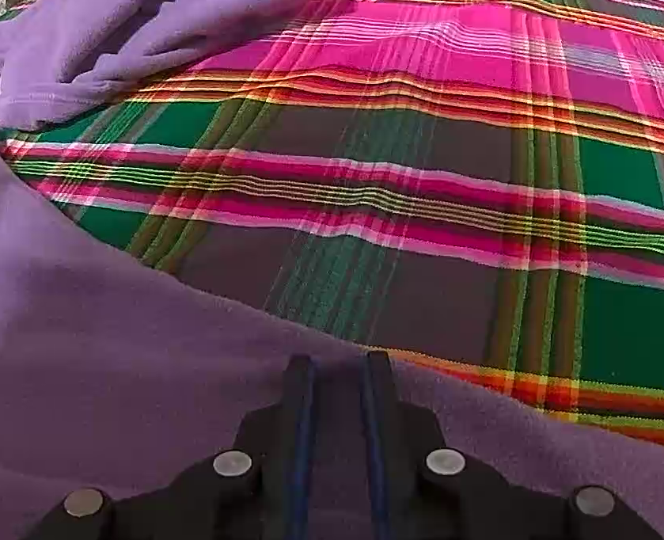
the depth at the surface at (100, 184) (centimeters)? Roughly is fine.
20
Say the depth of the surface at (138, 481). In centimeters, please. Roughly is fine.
11
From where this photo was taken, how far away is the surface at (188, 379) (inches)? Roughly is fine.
5
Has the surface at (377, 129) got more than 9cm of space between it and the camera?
Yes
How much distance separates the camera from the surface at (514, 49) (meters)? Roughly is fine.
0.24
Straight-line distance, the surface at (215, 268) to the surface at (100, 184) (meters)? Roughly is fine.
0.08
